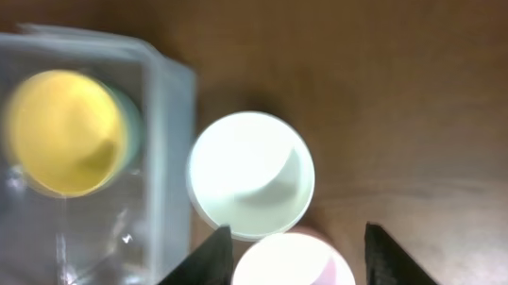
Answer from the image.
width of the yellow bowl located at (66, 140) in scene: 11.4 cm
